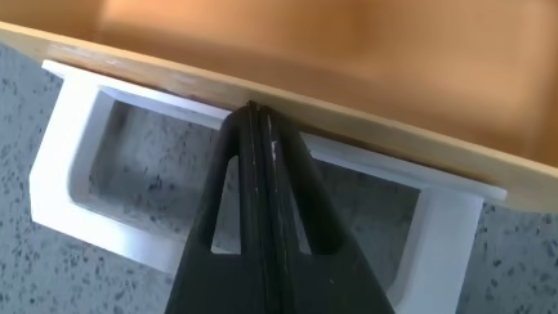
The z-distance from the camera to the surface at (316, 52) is 0.159 meters.
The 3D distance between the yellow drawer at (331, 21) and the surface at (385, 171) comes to 0.061 meters.
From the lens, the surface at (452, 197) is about 0.146 meters away.
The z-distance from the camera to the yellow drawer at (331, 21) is 0.161 meters.
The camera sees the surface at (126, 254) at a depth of 0.146 meters.
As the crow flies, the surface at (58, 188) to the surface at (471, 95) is 0.152 meters.
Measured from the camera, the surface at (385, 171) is 0.142 meters away.
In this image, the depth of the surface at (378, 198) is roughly 0.175 meters.
